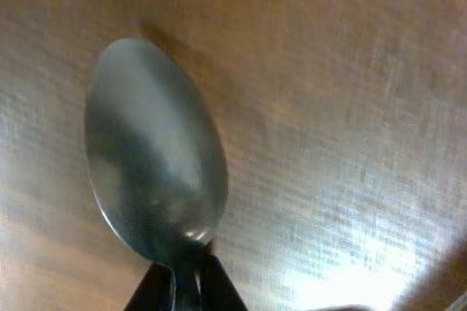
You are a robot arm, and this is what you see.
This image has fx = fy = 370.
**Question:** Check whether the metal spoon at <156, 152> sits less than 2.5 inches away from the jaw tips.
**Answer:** yes

